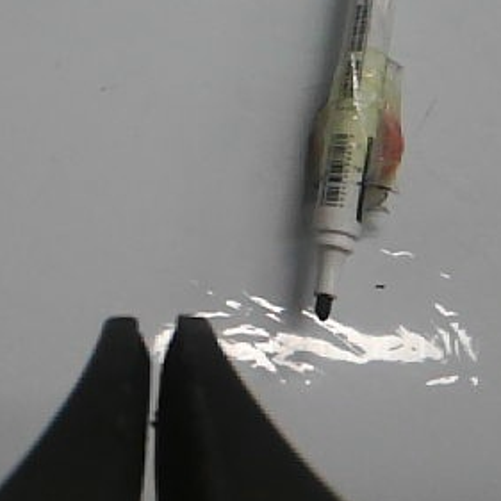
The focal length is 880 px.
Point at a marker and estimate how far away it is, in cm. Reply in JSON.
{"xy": [352, 113], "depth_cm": 27.4}
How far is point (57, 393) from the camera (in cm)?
27.3
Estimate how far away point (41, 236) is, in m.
0.284
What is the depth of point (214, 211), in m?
0.290
